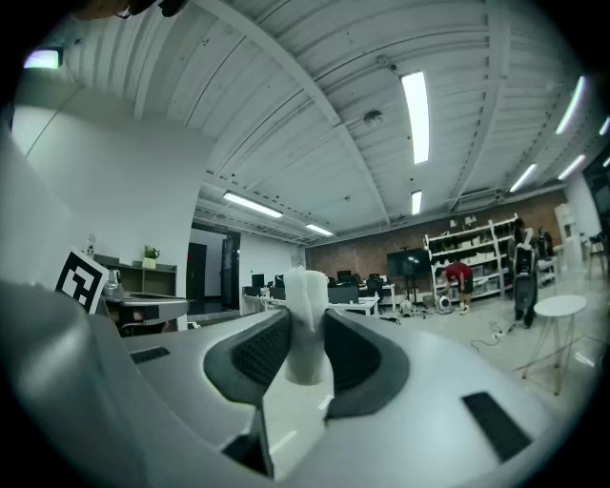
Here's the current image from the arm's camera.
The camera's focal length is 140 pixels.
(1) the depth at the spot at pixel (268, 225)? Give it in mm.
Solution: about 3564 mm
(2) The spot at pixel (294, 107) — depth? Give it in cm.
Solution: about 112.5 cm
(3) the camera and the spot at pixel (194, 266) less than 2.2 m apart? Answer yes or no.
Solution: no
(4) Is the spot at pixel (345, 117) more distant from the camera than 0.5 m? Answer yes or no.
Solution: yes
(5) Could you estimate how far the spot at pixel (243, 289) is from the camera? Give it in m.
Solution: about 3.474 m
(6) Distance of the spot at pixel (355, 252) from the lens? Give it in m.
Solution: about 4.466 m
